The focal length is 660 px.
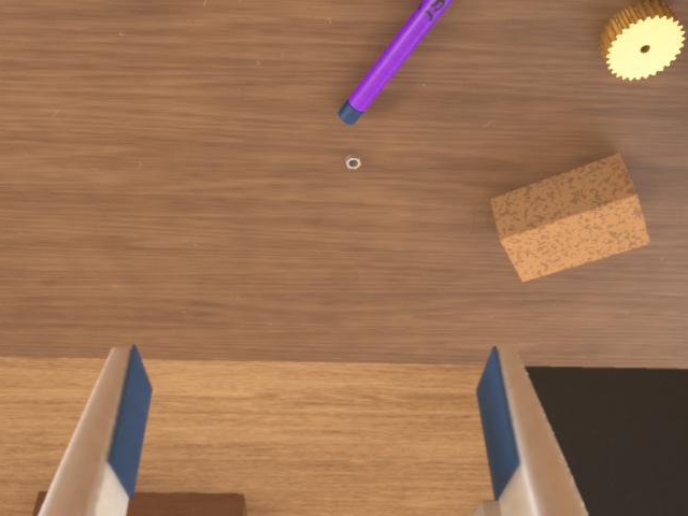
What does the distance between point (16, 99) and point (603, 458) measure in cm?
138.8

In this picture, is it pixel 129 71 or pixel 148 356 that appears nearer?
pixel 129 71

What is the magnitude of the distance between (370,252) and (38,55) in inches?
11.33

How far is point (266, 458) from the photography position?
7.892 feet

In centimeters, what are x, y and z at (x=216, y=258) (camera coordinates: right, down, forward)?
(-10.8, 0.0, 55.7)

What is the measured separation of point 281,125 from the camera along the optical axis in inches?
17.67

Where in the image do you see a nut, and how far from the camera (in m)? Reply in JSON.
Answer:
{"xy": [353, 158], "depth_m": 0.467}

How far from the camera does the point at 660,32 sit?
0.385 meters

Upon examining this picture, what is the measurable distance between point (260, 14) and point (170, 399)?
182.4 cm

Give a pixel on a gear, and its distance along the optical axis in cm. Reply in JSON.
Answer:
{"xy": [641, 40], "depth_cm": 38.8}

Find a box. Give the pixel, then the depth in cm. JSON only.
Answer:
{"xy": [571, 218], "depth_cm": 46.6}

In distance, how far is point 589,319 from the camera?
64.1 cm

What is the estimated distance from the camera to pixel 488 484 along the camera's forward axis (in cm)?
263.1

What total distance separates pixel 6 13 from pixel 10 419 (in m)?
2.084

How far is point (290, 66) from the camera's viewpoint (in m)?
0.413

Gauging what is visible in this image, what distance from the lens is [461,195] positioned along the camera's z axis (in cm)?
50.6

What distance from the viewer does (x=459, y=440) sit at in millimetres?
2308

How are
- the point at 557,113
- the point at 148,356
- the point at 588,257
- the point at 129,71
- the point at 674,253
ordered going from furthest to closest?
the point at 148,356 > the point at 674,253 > the point at 588,257 > the point at 557,113 > the point at 129,71

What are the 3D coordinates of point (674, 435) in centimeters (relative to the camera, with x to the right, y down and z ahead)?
(72.8, 39.2, 149.2)

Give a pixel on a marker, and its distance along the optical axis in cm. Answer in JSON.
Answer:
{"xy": [392, 58], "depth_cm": 39.6}
